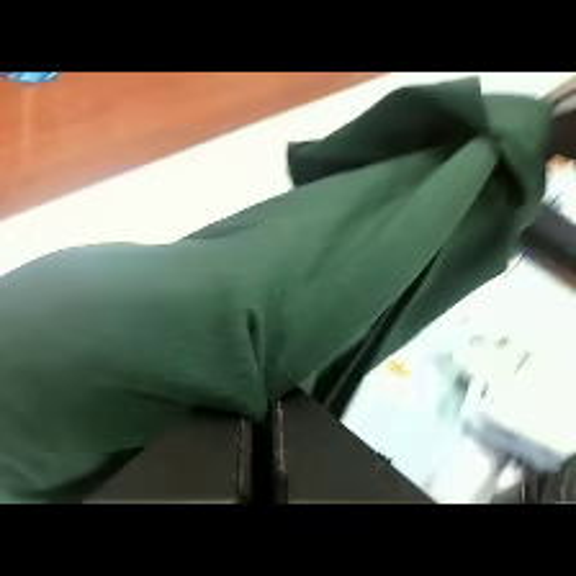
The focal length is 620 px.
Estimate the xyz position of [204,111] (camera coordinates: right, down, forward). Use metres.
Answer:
(-0.112, -0.325, 1.078)

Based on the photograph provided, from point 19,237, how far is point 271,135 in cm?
50.1

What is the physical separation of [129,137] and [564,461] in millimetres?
777

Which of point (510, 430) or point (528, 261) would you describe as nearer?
point (510, 430)

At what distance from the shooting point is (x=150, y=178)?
931 millimetres

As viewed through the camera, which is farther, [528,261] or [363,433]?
[528,261]

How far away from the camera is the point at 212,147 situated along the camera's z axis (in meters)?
1.025

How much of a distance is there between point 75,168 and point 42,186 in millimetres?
63

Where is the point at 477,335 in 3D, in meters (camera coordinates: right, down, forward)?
(0.314, 0.057, 0.931)

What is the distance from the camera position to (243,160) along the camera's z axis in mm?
1031

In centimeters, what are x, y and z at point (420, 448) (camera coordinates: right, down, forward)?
(19.4, 19.3, 78.9)

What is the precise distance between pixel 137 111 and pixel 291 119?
295mm

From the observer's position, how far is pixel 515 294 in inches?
40.36

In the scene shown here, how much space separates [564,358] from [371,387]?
347 millimetres

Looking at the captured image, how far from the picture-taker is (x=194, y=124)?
104.7 centimetres

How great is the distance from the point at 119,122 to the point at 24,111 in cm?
14.2

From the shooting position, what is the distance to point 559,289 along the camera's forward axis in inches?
42.30

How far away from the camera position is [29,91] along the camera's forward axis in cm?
96.3

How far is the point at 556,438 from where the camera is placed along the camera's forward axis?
2.755 ft

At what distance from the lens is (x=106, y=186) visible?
2.924ft
